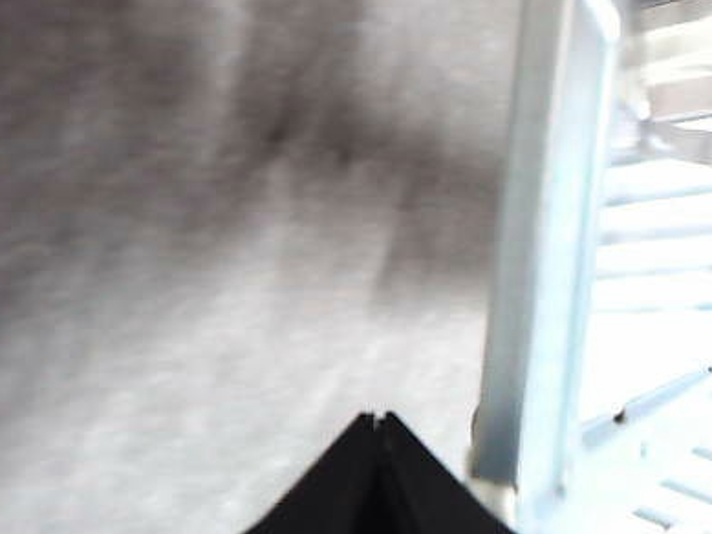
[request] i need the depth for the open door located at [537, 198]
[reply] Maybe 5.0 in.
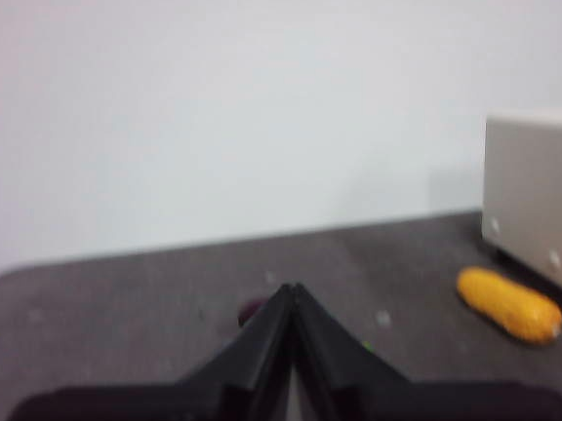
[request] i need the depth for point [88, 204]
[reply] Maybe 29.4 in.
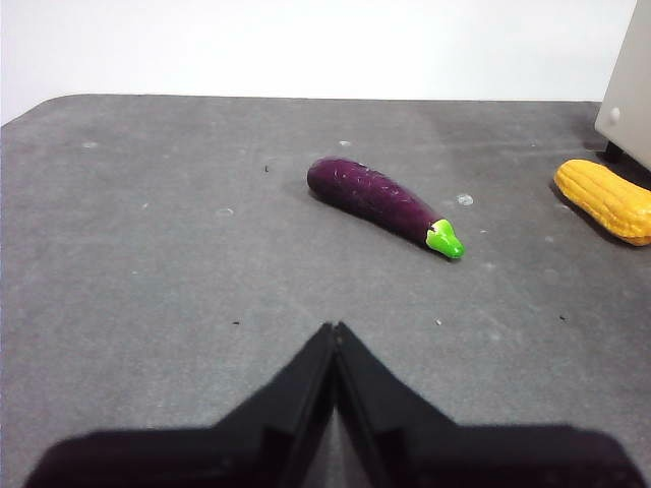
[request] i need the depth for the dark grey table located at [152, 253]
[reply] Maybe 14.2 in.
